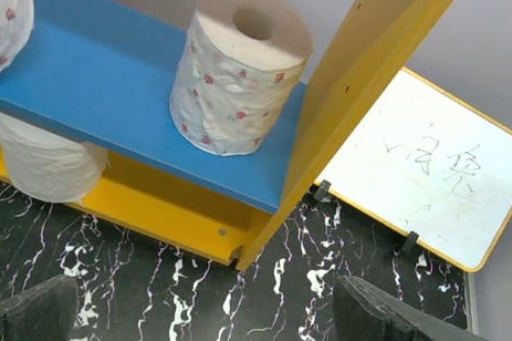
(1) To push the blue board @ x=92, y=75 aside, should the gripper travel along the left or right part of the frame?
Solution: Left.
(2) After the wrist spins the camera 180 degrees about its viewing axis, where does the blue board @ x=92, y=75 appear, right or left?
Solution: Right.
